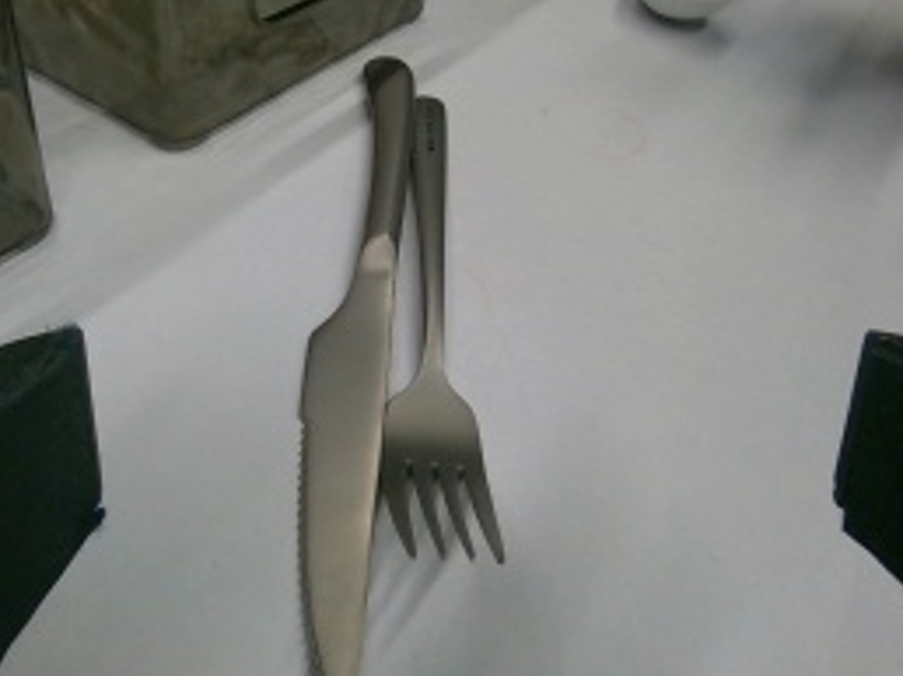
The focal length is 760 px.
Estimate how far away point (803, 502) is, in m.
0.186
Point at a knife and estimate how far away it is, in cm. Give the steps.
Position in the image: (344, 383)
Endpoints: (306, 385), (386, 393)
Apparent size = √((386 - 306)² + (393 - 385)²) = 80 px
Physical size ≈ 2.0 cm
Depth = focal length × physical size / apparent size = 760 × 2.0 / 80 = 19.0 cm
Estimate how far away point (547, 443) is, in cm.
18.7
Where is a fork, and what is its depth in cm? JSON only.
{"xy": [432, 436], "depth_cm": 17.9}
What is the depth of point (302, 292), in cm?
21.0
